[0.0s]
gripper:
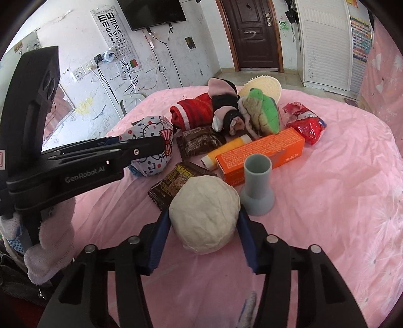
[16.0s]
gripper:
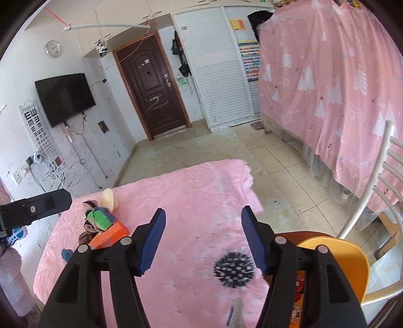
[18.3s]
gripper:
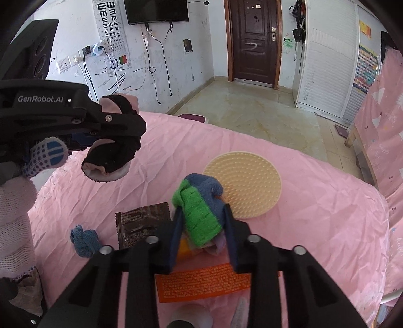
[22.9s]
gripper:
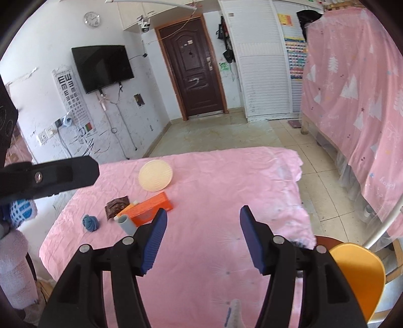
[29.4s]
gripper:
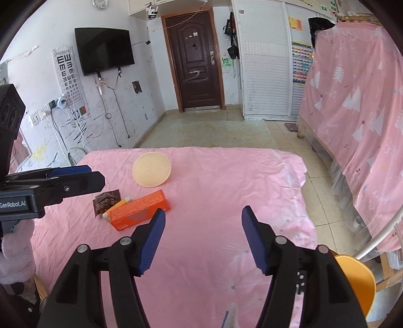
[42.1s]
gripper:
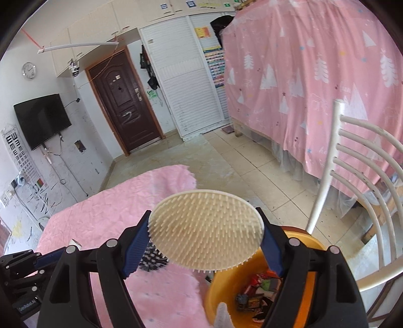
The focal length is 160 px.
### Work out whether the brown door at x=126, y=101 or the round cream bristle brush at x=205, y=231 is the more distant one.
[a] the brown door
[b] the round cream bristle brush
a

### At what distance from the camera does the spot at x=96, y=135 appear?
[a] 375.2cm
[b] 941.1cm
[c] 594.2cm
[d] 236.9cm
d

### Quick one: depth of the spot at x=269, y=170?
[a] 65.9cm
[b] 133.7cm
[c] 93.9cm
b

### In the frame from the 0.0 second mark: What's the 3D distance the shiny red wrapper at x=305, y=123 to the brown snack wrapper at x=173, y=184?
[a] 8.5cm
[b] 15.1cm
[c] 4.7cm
b

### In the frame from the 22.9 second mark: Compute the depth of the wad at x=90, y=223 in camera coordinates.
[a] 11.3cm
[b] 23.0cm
b

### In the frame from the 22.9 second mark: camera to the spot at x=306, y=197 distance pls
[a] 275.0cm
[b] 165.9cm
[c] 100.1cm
c

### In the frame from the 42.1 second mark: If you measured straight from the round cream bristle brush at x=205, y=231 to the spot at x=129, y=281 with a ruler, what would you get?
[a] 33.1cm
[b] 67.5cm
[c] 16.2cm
c

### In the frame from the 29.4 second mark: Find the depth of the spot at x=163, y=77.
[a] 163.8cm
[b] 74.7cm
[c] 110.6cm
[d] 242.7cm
d

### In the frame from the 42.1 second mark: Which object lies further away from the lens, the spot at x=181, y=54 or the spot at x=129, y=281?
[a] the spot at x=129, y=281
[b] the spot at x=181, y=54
b

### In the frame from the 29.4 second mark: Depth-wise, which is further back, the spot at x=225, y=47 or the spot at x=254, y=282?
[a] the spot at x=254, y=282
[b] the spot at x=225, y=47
b

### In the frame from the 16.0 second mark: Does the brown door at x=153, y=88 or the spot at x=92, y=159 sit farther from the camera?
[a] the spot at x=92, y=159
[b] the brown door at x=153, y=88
b

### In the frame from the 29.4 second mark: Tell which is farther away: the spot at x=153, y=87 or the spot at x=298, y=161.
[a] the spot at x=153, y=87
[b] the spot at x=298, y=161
a

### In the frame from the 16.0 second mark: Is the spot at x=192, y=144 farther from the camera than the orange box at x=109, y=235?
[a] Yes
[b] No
a

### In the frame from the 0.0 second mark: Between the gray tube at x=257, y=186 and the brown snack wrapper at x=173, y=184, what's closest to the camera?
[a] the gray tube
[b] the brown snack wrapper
a

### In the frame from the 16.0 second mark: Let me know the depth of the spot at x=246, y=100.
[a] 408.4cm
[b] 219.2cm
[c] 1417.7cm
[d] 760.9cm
b

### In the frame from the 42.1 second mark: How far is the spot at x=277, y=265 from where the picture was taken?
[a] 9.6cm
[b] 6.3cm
b

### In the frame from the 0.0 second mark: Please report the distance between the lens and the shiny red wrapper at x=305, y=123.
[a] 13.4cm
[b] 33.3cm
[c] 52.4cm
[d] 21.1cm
a

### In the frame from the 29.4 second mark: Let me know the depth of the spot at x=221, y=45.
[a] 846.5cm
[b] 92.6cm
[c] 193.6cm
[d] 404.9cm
c

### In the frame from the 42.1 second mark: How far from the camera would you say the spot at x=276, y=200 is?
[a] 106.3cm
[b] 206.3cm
a

